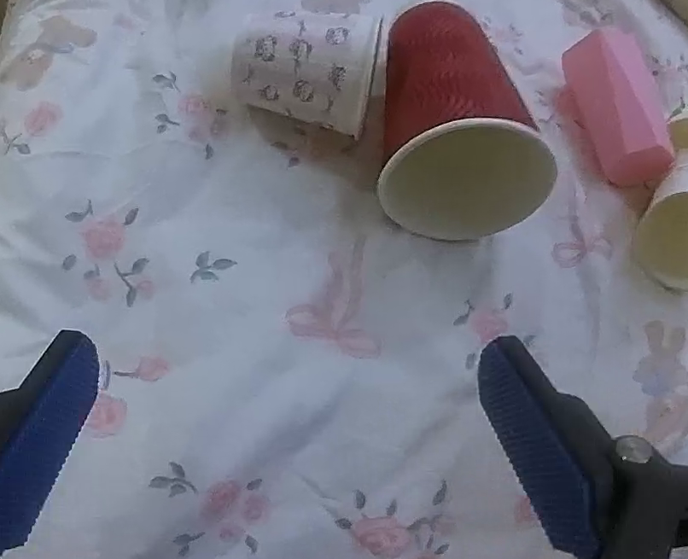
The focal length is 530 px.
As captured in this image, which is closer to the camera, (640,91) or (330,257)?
(330,257)

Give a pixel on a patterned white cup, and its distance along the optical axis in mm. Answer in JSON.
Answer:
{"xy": [309, 72], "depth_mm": 240}

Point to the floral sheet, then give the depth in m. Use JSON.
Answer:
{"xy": [198, 264], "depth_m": 0.239}

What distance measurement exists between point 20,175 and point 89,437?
131 mm

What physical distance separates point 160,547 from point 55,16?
0.304 m

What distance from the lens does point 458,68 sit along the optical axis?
23.2cm

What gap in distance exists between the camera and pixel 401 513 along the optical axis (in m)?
0.216

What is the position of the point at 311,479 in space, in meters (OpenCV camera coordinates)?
(-0.012, 0.086, 0.214)

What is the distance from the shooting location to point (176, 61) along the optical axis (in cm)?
27.4

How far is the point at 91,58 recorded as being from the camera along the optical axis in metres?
0.255

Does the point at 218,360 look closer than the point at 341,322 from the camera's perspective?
Yes

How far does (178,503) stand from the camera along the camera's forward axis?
186mm

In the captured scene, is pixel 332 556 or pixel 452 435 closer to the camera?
pixel 332 556

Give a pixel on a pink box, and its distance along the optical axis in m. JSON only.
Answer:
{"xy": [617, 114], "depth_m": 0.292}

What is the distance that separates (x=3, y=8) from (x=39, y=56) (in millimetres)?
613

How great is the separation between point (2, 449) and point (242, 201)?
7.93 inches

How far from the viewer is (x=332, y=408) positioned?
0.228 m

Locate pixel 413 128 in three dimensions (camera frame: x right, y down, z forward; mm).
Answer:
(31, -65, 220)

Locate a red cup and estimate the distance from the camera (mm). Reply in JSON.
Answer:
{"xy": [459, 129], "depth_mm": 207}

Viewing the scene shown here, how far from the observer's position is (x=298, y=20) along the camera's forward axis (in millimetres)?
241

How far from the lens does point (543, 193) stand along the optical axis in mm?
245
